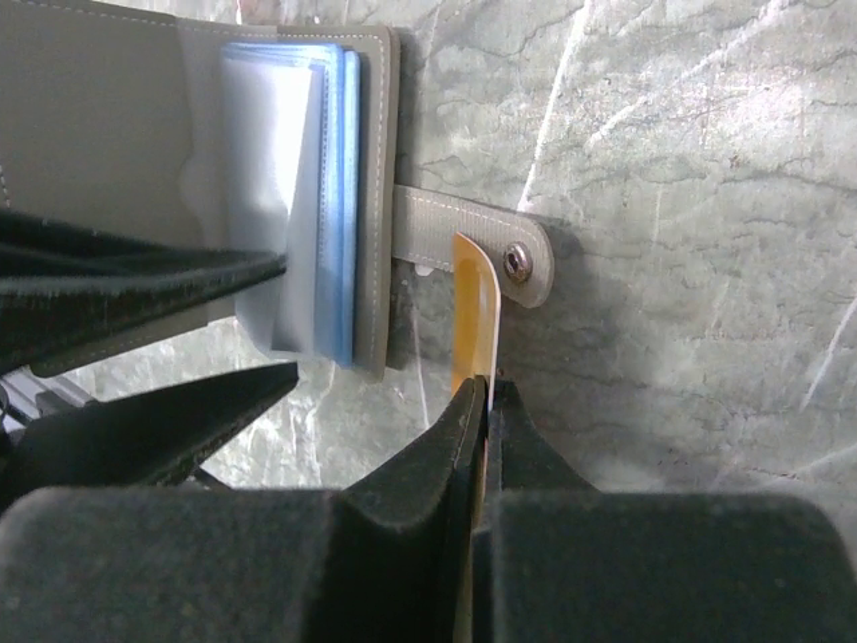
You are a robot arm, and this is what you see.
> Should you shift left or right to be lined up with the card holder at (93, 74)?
Left for the card holder at (93, 74).
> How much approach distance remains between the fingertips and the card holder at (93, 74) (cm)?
7.9 centimetres in the pointing direction.
